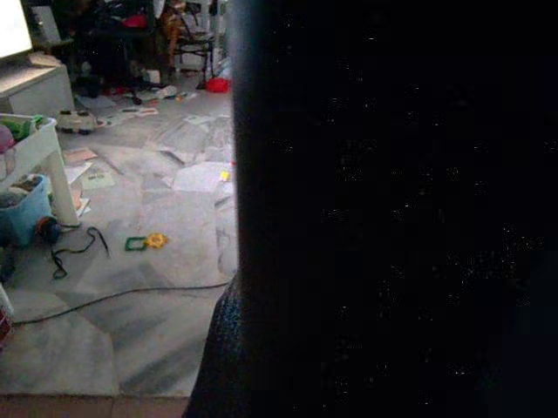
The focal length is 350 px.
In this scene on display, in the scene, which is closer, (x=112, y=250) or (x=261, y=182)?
(x=261, y=182)

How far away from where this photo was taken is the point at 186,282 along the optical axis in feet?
3.654

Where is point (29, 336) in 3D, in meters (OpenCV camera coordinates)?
(-0.643, 0.334, 0.909)

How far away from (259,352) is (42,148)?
1227 millimetres

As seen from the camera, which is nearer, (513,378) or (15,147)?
(513,378)

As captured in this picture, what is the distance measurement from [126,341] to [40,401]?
0.205 m

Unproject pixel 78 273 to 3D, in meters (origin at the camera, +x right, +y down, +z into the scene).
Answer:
(-0.622, 0.209, 1.095)

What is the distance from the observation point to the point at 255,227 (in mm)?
54

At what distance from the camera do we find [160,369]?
0.879m

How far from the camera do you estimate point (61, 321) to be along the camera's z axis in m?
0.952

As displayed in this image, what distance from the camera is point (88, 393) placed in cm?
81.8

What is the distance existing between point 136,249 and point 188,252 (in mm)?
178

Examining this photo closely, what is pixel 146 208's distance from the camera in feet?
4.622

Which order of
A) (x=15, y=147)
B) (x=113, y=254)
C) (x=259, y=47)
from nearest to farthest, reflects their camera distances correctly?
(x=259, y=47) < (x=15, y=147) < (x=113, y=254)

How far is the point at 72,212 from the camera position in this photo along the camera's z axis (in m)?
1.238

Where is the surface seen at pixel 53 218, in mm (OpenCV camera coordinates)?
(-770, 39, 1203)

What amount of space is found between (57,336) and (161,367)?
289 mm

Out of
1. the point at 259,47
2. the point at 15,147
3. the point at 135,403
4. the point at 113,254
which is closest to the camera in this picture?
the point at 259,47

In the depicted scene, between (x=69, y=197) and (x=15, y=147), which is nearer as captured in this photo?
(x=15, y=147)

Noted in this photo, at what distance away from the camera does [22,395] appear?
80.0cm

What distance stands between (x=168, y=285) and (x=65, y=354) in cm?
31.5

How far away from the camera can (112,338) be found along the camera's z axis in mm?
933

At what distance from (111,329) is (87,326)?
6.3 cm
